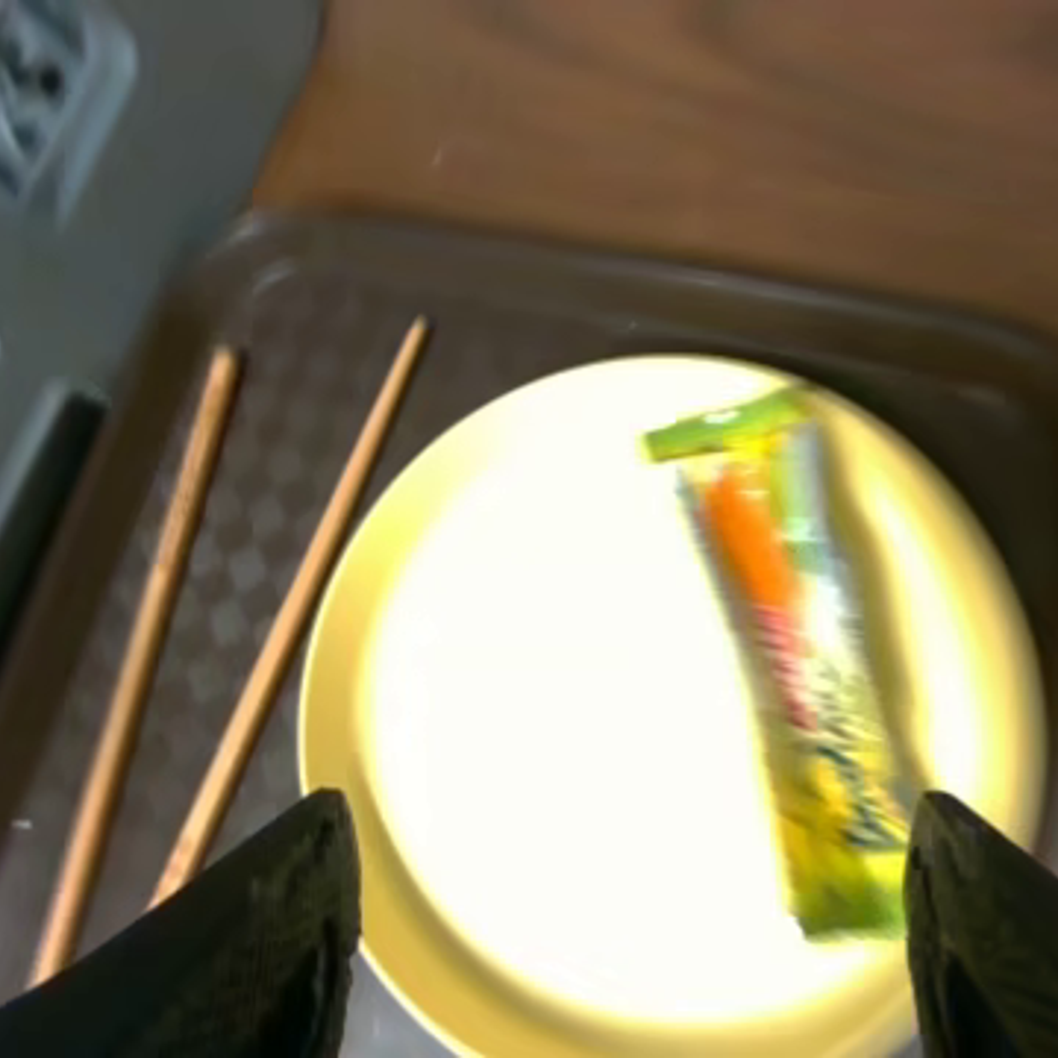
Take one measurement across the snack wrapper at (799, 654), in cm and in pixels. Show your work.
Real size ≈ 13.7 cm
Endpoints: (723, 411), (887, 933)
Size in pixels = √((887 - 723)² + (933 - 411)²) = 547 px
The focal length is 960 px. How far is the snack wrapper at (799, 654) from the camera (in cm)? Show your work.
Depth = focal length · real size / size in pixels = 960 · 13.7 / 547 = 24.0 cm
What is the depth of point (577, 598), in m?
0.270
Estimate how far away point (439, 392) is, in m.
0.298
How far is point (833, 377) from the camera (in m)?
0.269
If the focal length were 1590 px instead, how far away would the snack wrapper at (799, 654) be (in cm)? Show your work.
Depth = focal length · real size / size in pixels = 1590 · 13.7 / 547 = 39.8 cm
